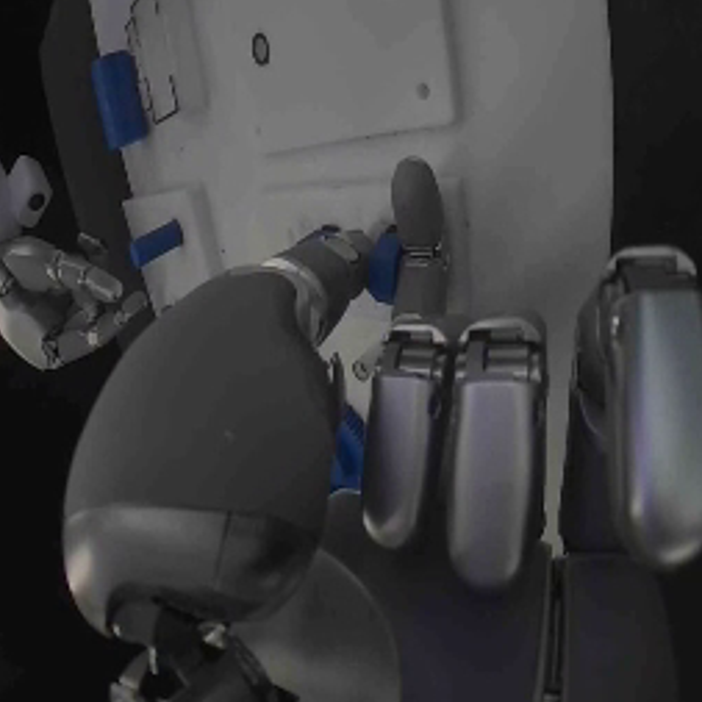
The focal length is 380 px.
How far is the small blue peg seen at (384, 264) located from the spot at pixel (481, 98) (millimeters)? Answer in JSON.
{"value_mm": 57}

Along the camera's viewing axis, how much farther is the spot at pixel (51, 90) than the spot at pixel (184, 181) (millimeters)? Answer in JSON.
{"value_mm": 185}

closer one? the spot at pixel (428, 92) / the small blue peg seen at (384, 264)
Answer in JSON.
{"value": "spot at pixel (428, 92)"}

